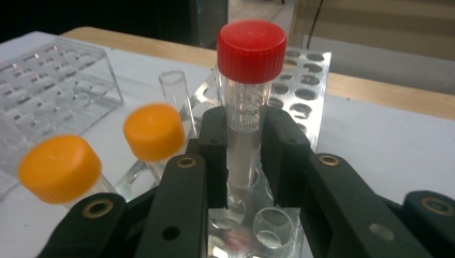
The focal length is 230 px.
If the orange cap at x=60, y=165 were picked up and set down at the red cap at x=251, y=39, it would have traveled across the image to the right.
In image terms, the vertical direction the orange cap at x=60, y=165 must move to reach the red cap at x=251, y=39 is up.
